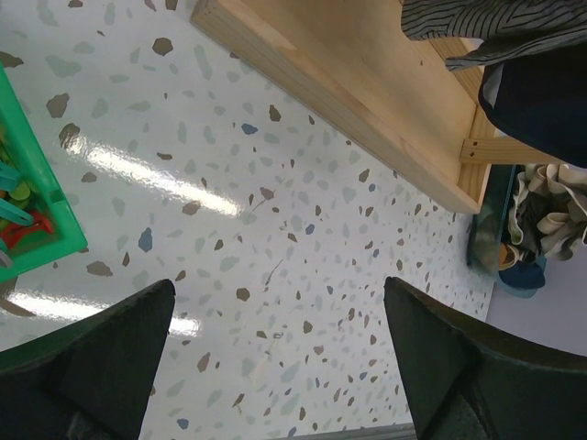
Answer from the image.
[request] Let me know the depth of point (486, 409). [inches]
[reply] It's roughly 2.8in from the lens.
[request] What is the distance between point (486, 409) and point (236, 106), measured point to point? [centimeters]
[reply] I get 35.0cm.
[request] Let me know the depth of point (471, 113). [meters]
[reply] It's about 0.694m away.
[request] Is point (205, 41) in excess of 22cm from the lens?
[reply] yep
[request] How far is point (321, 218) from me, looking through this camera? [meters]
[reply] Maybe 0.462m.
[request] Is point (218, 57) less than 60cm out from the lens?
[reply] yep
